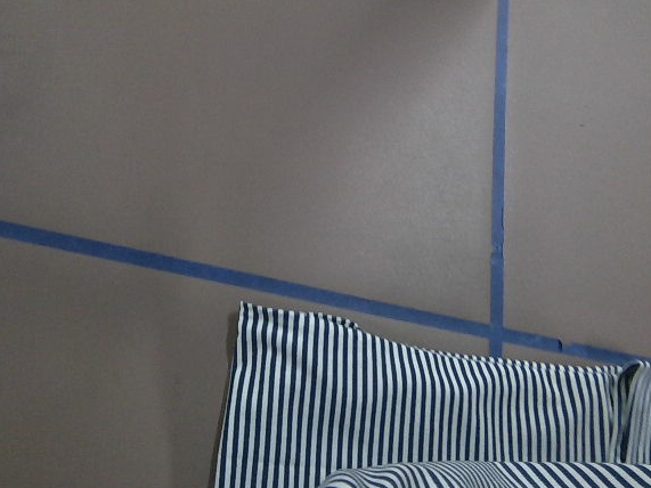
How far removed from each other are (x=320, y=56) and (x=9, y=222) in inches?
9.64

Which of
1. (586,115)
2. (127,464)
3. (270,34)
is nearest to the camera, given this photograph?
(127,464)

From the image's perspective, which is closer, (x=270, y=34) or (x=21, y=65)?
(x=21, y=65)

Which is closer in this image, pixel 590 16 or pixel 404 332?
pixel 404 332

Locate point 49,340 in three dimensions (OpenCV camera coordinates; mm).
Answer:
(-159, 55, 302)

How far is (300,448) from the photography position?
310 millimetres

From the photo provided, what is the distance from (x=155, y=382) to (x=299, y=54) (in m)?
0.257

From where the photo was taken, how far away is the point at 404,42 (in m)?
0.428

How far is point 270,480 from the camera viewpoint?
301mm

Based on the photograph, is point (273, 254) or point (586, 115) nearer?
point (273, 254)

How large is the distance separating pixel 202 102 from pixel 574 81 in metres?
0.310

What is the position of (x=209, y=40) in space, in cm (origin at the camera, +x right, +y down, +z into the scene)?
(-8.5, -15.0, 39.1)

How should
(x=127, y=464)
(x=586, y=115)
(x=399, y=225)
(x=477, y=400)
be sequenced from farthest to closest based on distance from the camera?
1. (x=586, y=115)
2. (x=399, y=225)
3. (x=477, y=400)
4. (x=127, y=464)

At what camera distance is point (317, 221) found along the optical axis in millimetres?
361

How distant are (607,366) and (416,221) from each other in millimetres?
163

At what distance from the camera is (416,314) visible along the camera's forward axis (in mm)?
355

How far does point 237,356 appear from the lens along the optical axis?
12.49 inches

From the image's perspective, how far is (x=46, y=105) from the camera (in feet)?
1.142

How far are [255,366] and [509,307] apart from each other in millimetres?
180

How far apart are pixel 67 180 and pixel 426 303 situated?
24.7 cm

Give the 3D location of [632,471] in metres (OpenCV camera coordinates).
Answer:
(0.169, 0.125, 0.290)

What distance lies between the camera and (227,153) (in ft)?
1.195

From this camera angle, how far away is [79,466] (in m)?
0.284
